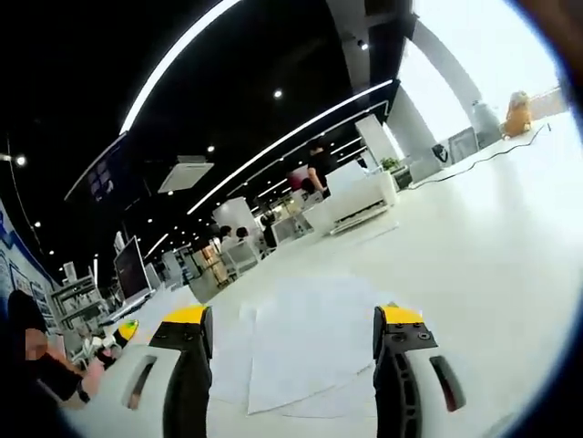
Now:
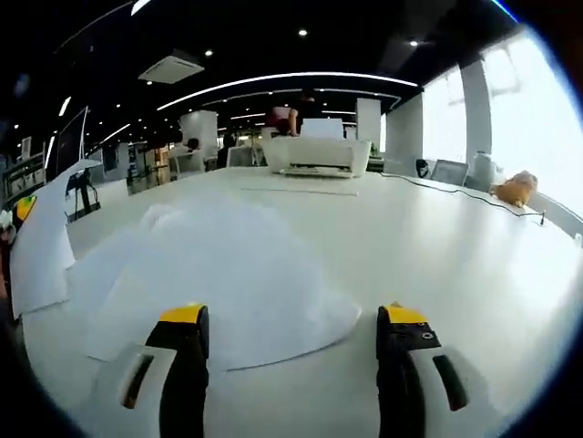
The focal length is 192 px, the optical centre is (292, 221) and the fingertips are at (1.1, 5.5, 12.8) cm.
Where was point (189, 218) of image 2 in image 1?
[278, 304]
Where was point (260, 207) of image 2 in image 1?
[333, 272]
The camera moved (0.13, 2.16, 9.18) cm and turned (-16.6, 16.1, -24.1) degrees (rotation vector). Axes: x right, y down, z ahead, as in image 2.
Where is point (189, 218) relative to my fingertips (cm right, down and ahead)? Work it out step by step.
Match in image 1: (278, 304)
Lens distortion: too large to triangulate
Depth ≈ 28.9 cm
Right of the camera ≈ -17.2 cm
Down from the camera ≈ -0.5 cm
From the fingertips = (right, down, depth) - fingertips = (-17.2, -0.5, 28.9) - (1.1, 5.5, 12.8) = (-18.3, -6.0, 16.1) cm
Between the fingers? no
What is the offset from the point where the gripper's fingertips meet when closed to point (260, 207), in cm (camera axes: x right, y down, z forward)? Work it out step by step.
Match in image 1: (333, 272)
Lens distortion: too large to triangulate
Depth ≈ 34.0 cm
Right of the camera = (x - centre x) * depth / focal length = (260 - 292) * 34.0 / 192 = -5.7 cm
Down from the camera = (y - centre y) * depth / focal length = (207 - 221) * 34.0 / 192 = -2.5 cm
From the fingertips = (right, down, depth) - fingertips = (-5.7, -2.5, 34.0) - (1.1, 5.5, 12.8) = (-6.8, -8.0, 21.2) cm
Between the fingers? no
